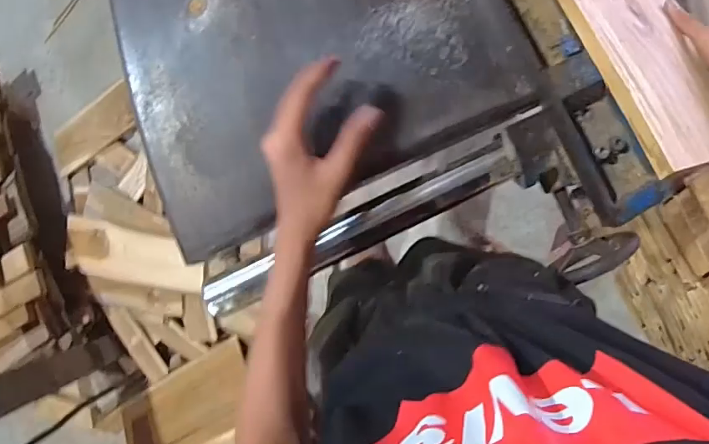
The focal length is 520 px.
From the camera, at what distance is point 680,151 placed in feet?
0.958

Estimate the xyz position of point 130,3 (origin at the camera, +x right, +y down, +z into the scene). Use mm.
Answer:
(-312, -261, 584)

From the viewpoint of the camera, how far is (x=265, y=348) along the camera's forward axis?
1.472 ft

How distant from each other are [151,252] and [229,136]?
0.913 metres

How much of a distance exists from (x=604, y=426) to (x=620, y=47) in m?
0.261

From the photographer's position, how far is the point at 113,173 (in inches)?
56.14

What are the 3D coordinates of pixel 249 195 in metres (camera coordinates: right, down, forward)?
(-0.119, -0.027, 0.567)

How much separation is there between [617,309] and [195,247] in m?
1.149

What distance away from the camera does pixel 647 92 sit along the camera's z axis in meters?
0.308

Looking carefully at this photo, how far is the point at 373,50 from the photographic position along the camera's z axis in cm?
56.1

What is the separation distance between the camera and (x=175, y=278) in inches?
52.36

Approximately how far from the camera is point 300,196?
45.6cm

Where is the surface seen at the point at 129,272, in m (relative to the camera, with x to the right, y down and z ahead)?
(-0.642, 0.151, 1.344)

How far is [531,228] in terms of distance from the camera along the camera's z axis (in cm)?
136.8

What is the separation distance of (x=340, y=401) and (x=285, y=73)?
353mm

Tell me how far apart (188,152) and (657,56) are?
1.623 feet

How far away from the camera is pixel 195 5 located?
0.574m
